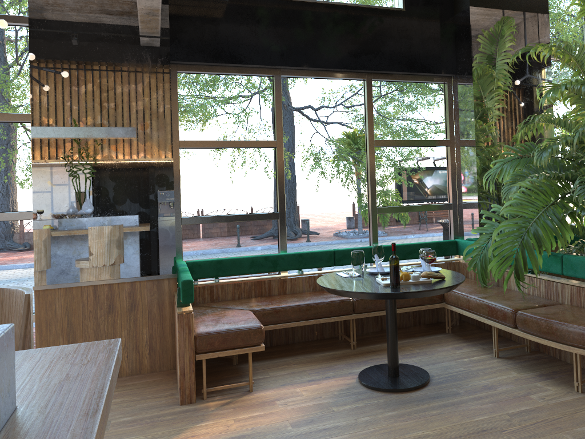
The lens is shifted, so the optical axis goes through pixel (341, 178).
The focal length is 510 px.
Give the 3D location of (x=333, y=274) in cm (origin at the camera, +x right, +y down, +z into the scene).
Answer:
(-5, 76, 405)

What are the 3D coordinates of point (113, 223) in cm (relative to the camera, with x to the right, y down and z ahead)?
(-182, 36, 405)

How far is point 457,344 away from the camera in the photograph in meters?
4.52

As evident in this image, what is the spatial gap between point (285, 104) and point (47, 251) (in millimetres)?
2412

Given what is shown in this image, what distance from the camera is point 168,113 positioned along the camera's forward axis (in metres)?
4.23

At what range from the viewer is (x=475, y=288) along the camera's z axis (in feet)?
15.3

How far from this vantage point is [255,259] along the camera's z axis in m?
4.66

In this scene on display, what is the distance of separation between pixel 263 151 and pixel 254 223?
2.30ft

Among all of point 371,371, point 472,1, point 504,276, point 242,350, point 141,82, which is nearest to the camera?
point 242,350

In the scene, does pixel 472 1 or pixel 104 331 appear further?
pixel 472 1

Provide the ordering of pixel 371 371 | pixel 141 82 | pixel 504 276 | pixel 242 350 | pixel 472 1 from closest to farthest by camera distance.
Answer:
pixel 242 350 → pixel 371 371 → pixel 141 82 → pixel 504 276 → pixel 472 1

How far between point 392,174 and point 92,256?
2.93 metres

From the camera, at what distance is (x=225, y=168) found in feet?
15.7

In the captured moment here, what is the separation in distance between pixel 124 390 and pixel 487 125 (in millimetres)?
4081

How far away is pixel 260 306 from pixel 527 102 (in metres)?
3.51

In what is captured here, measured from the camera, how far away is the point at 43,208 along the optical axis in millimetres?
3893

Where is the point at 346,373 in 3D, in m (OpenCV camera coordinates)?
(0.05, 1.51, 3.92)

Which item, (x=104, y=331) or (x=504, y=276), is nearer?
(x=104, y=331)

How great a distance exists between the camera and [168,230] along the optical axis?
4194 mm

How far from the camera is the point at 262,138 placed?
4926 millimetres

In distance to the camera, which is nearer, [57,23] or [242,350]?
[242,350]

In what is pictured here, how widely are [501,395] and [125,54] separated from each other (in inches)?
151

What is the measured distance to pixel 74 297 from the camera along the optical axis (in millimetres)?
3943
